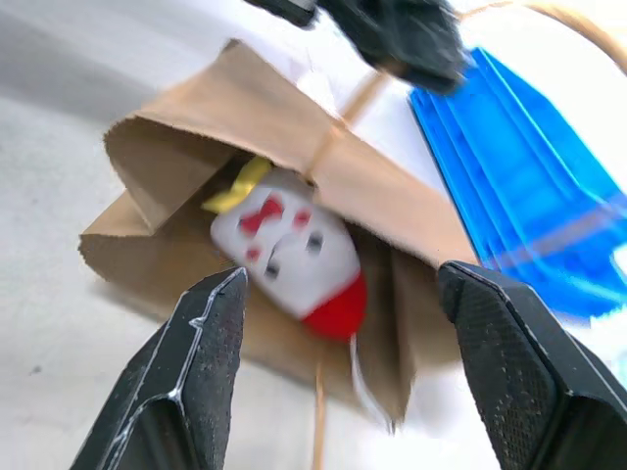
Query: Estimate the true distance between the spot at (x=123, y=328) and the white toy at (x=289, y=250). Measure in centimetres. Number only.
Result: 8.3
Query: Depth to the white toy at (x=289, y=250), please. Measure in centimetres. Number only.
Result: 18.2
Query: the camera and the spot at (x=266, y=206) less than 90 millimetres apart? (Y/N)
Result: N
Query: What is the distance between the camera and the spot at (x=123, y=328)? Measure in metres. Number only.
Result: 0.174
